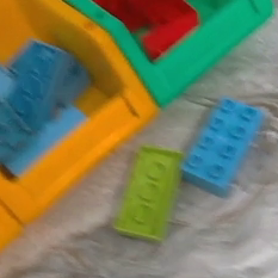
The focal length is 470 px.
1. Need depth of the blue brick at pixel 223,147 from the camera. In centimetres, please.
31.1 cm
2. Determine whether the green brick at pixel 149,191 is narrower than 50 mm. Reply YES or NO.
YES
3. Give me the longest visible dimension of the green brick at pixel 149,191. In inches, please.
2.6 in
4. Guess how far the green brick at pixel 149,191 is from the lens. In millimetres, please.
318 mm
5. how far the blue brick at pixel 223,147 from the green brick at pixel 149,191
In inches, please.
2.3 in
